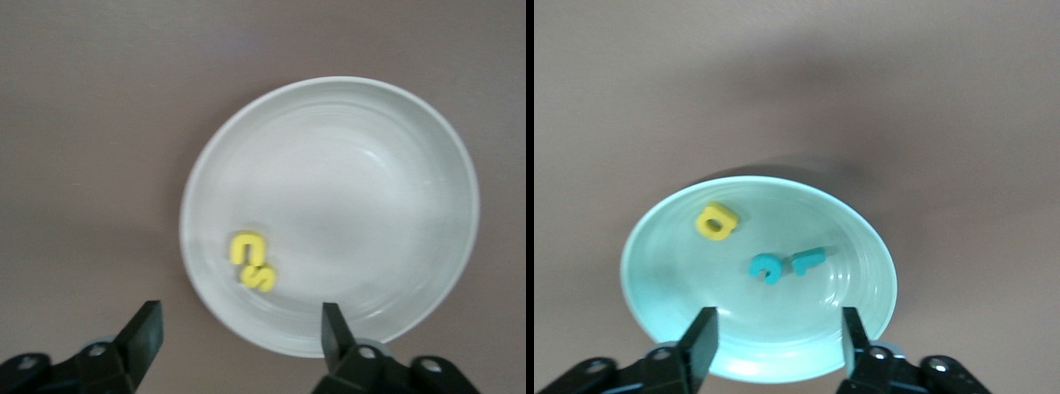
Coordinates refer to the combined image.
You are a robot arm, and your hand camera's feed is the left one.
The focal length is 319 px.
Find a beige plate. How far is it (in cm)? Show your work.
Pixel: (427, 164)
Opposite edges: (180, 249), (476, 182)
Apparent size = sqrt((476 - 180)^2 + (249 - 182)^2) = 303 px
Real size: about 19.9 cm
Distance = focal length * real size / apparent size = 319 * 19.9 / 303 = 21.0 cm
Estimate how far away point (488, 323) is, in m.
0.27
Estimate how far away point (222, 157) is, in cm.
20.3
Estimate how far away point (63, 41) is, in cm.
19.4
